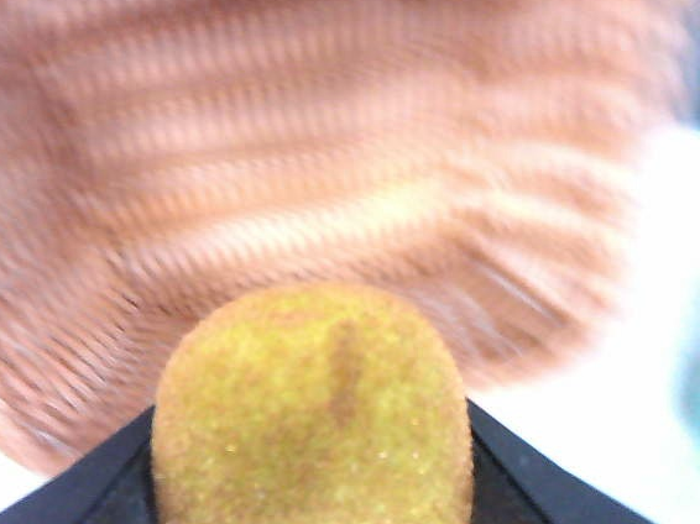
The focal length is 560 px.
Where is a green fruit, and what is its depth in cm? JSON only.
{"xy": [311, 425], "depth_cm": 7.9}
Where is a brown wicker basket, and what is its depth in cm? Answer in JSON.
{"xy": [146, 147], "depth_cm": 19.4}
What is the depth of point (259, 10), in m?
0.180
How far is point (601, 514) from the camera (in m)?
0.074
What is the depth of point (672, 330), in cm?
24.7
